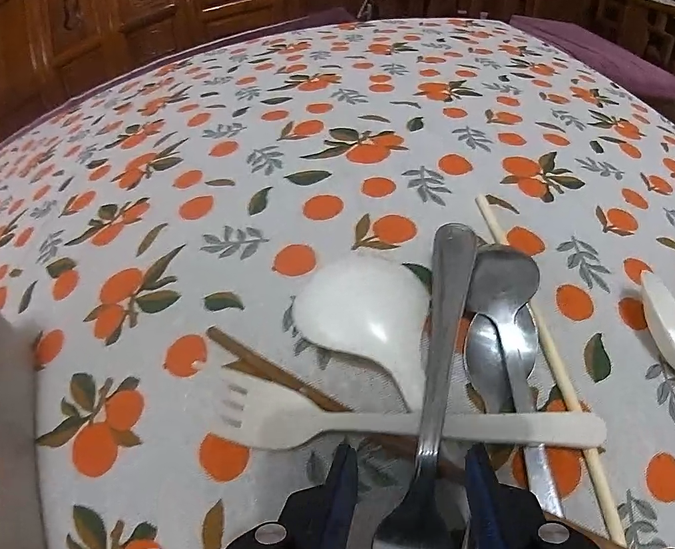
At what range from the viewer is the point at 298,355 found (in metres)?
0.163

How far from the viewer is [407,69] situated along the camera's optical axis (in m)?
0.367

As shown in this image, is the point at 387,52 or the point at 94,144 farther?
the point at 387,52

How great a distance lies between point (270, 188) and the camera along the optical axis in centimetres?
24.1

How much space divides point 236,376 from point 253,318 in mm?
28

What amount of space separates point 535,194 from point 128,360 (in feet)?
0.772

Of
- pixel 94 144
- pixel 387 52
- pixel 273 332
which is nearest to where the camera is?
pixel 273 332

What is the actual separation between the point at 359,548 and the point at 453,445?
1.90 inches

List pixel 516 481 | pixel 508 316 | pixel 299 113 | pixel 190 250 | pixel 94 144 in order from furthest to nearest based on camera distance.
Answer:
pixel 94 144 > pixel 299 113 > pixel 190 250 > pixel 508 316 > pixel 516 481

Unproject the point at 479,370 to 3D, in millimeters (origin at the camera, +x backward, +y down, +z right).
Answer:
(-145, 36, 54)

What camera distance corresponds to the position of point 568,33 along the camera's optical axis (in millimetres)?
889

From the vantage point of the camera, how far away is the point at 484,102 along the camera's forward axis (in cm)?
31.0

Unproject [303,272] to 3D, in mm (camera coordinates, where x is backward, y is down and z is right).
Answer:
(-192, -1, -16)

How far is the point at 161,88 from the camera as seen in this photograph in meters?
0.417

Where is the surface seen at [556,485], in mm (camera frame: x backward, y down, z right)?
(-113, 72, 75)

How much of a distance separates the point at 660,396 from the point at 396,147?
0.694ft

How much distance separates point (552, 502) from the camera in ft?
0.355

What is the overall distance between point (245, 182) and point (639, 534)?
0.886ft

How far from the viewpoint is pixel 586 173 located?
238 millimetres

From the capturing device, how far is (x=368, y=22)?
0.523m

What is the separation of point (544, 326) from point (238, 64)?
43.8 cm

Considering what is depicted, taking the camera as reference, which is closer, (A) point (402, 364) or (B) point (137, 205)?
(A) point (402, 364)

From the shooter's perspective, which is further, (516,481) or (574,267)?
(574,267)
